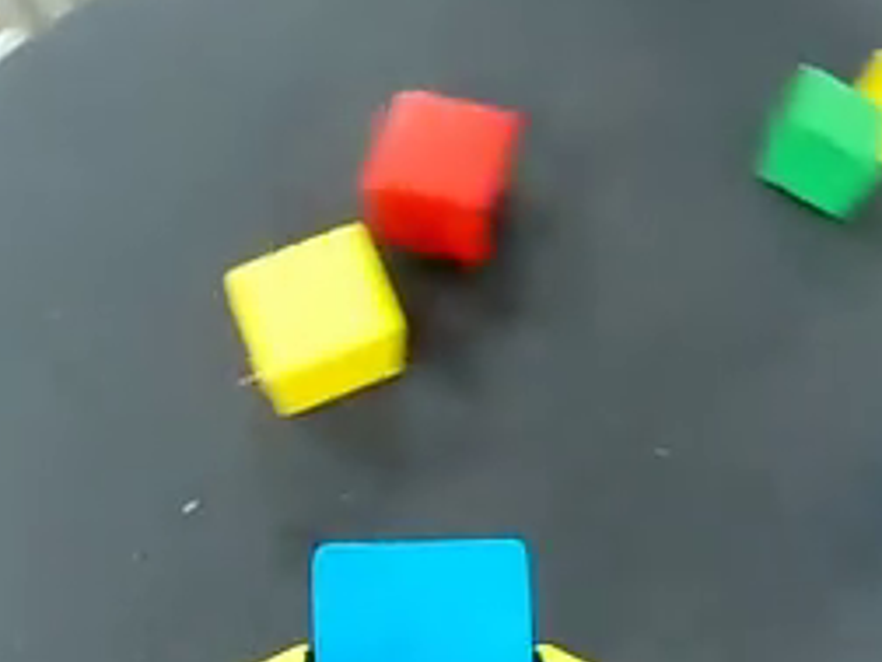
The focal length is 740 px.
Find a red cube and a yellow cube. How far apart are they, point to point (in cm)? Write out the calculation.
Red cube: at (439, 166), depth ≈ 17.4 cm
Yellow cube: at (313, 306), depth ≈ 16.0 cm
Difference in the image plane ≈ 4.5 cm
Depth difference = 17.4 − 16.0 = 1.4 cm
Total distance = √(difference in the image plane² + depth difference²) = √(4.5² + 1.4²) = 4.7 cm
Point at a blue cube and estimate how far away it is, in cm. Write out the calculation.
Location: (421, 625)
Edges: (313, 647), (530, 647)
Size in pixels = 530 − 313 = 217 px
Real size ≈ 2.9 cm
Depth = focal length × real size / size in pixels = 740 × 2.9 / 217 = 9.9 cm
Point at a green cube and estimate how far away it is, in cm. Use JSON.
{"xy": [827, 131], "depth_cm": 18.6}
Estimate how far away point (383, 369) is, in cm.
18.0
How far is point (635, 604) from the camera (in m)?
0.173
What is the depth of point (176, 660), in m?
0.165
